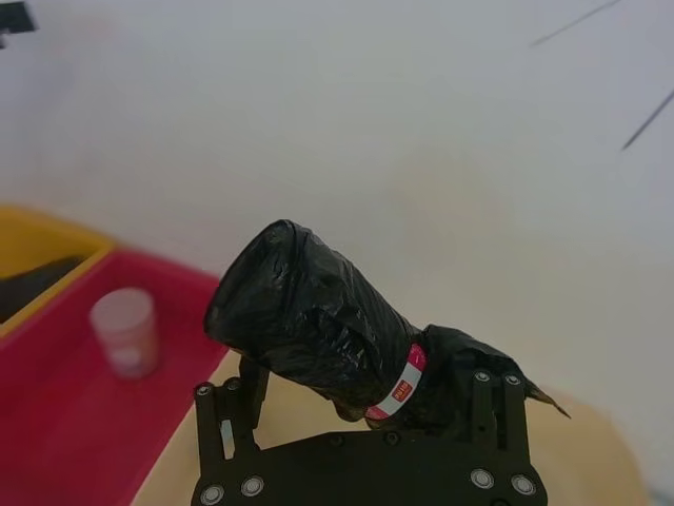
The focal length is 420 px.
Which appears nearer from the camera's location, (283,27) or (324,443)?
(324,443)

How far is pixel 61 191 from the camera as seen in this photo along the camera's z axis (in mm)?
457

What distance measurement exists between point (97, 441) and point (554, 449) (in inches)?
16.28

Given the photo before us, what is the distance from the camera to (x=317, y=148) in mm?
321

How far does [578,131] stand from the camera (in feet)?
0.801

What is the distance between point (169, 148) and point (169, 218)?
3.22 inches

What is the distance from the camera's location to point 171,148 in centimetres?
37.1

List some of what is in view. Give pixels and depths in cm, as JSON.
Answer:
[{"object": "roll", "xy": [305, 316], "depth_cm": 11.1}]

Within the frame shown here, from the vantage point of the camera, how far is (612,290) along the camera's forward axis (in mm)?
296

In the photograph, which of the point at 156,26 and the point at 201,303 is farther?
the point at 201,303

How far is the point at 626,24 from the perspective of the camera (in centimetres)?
20.9

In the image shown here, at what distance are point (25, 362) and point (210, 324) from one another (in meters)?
0.355

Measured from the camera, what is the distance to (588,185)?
26.1 cm

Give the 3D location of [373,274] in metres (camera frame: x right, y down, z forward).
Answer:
(0.031, 0.019, 0.374)

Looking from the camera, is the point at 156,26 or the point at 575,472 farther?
the point at 575,472

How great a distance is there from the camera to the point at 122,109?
36.5 cm

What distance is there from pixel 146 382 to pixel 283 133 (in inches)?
10.82

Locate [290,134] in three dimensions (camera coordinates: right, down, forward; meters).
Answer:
(-0.038, -0.092, 0.322)
